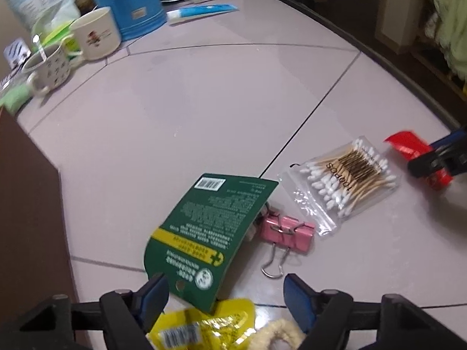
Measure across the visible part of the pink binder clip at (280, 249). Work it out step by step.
True size ~ 5.1 cm
Edge pixels: (271, 278), (291, 217)
Size in pixels = sqrt((291 - 271)**2 + (278 - 217)**2) = 64 px
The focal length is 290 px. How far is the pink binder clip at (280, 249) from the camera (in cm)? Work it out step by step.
Distance = focal length * true size / size in pixels = 290 * 5.1 / 64 = 23.1 cm
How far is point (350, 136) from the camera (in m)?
0.277
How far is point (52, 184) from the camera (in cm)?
27.0
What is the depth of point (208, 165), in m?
0.279
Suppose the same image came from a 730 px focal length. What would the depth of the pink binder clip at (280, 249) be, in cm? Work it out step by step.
Distance = focal length * true size / size in pixels = 730 * 5.1 / 64 = 58.2 cm
